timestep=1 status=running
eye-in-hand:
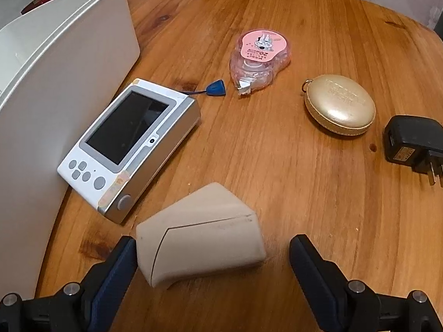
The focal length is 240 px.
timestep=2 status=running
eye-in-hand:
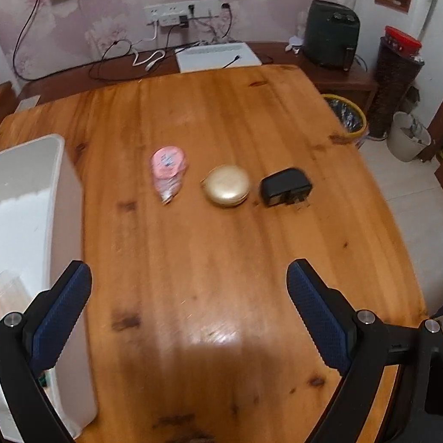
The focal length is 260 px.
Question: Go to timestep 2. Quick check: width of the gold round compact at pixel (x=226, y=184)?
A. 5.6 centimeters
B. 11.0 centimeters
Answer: A

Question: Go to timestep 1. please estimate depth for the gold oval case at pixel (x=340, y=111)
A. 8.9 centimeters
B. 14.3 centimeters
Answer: B

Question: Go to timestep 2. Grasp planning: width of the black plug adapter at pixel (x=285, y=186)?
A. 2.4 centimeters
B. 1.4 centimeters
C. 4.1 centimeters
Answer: C

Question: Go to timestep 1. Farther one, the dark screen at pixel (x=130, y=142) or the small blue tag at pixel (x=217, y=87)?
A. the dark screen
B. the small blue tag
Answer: B

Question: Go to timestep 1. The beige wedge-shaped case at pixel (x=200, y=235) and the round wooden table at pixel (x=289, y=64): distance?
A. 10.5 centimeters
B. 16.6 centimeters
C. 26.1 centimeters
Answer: B

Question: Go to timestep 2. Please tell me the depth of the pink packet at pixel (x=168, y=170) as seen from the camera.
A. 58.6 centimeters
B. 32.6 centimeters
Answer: B

